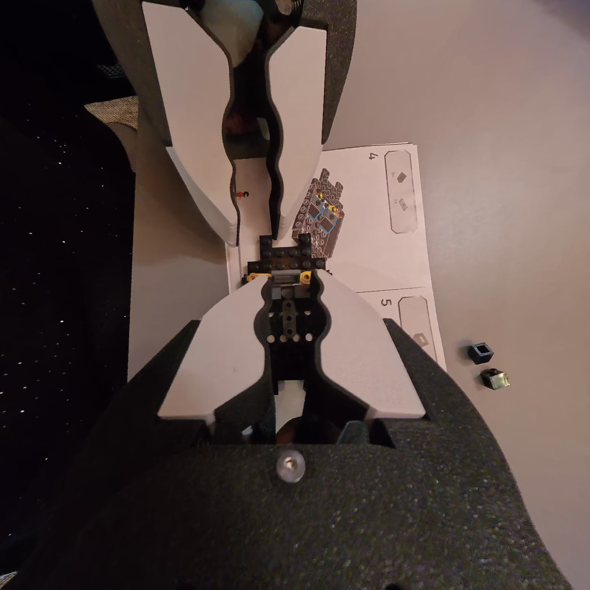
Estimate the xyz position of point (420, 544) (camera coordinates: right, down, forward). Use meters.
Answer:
(0.020, 0.041, 0.040)

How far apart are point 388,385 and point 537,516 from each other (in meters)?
0.178

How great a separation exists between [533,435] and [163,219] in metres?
0.268

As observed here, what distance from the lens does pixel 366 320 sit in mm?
94

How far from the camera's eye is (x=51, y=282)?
5.76 inches

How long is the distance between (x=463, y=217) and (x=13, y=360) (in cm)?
27.3

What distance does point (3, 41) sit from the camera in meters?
0.168

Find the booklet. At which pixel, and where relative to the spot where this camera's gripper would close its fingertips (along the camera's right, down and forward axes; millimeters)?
(367,255), offset (48, -16, 15)

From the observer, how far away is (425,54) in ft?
0.540

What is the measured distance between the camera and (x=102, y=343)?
160 millimetres

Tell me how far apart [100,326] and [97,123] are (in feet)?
0.511

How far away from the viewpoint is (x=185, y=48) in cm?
8.9

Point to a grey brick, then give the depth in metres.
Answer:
(285, 277), 0.147 metres

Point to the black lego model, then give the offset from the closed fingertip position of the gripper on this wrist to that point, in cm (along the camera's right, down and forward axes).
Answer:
(287, 258), offset (-0.3, -1.3, 1.1)

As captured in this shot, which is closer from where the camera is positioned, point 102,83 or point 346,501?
point 346,501

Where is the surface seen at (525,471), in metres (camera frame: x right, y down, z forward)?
(0.139, 0.106, 0.149)

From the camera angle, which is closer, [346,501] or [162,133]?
[346,501]

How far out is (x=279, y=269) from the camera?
5.98 inches

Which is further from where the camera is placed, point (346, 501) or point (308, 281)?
point (308, 281)

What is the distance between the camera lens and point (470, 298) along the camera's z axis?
15.6 cm
